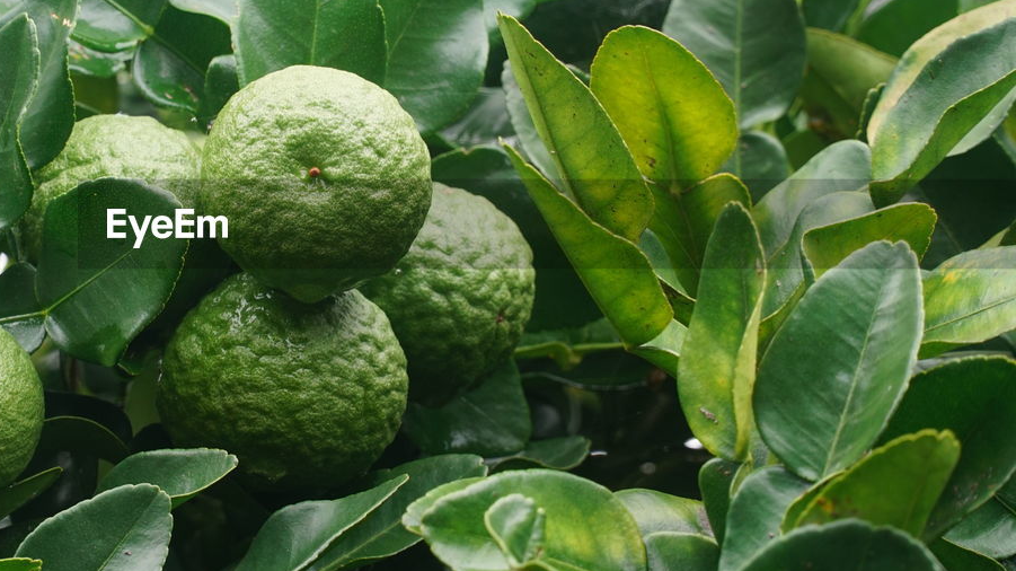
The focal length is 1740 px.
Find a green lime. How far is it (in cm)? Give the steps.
Position in the image: (284, 384)
Edge pixels: (164, 361), (403, 407)
Apparent size = sqrt((403 - 164)^2 + (407 - 361)^2) = 243 px
Real size ≈ 5.9 cm
Depth = focal length * real size / apparent size = 1740 * 5.9 / 243 = 42.2 cm
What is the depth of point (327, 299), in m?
0.425
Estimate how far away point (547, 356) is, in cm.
51.4
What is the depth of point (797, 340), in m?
0.386
